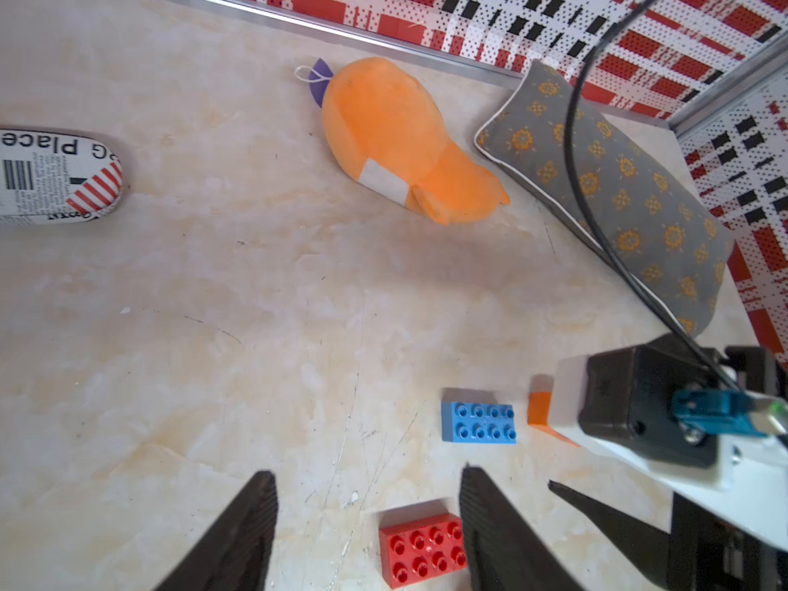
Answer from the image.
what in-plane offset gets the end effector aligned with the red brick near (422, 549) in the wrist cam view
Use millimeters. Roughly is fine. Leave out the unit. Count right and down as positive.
41, 180
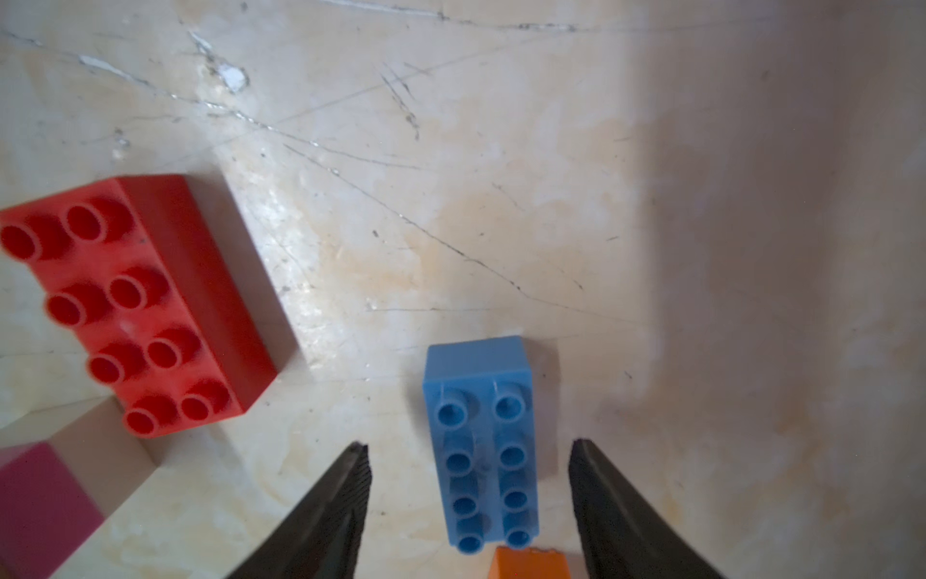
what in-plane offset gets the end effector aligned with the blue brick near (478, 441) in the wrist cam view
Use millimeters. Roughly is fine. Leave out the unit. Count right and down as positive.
3, -3
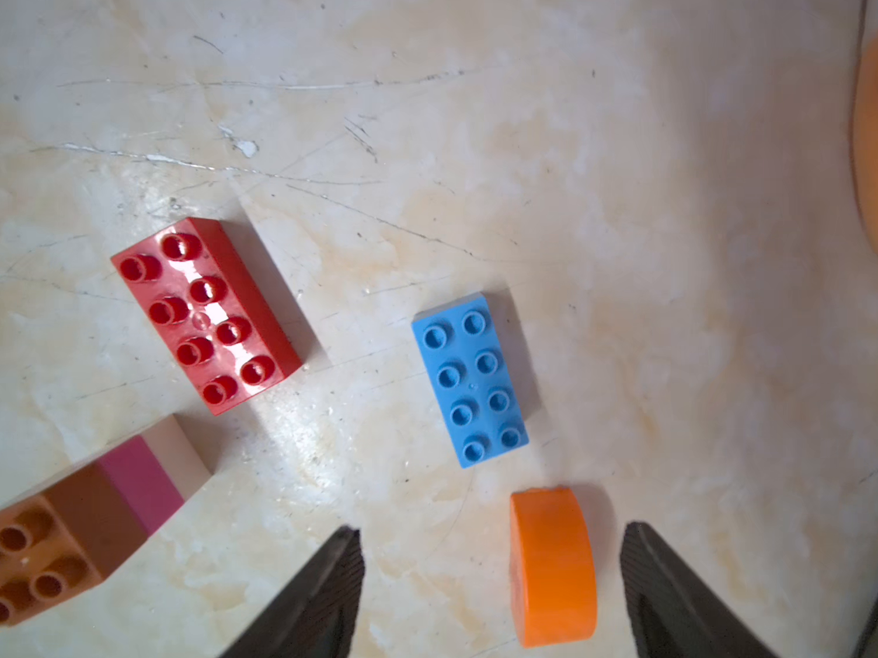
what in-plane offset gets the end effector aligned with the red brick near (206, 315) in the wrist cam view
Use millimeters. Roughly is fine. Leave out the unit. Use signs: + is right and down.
-107, -28
